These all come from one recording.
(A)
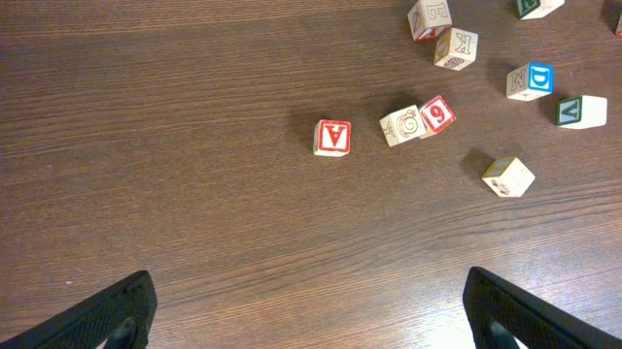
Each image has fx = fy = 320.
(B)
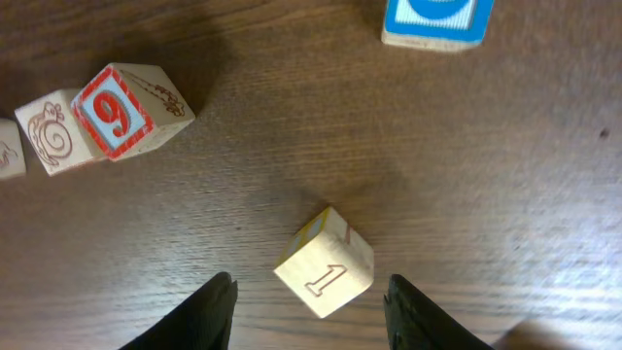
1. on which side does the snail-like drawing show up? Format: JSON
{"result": "left"}
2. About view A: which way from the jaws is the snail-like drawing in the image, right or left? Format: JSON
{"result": "right"}
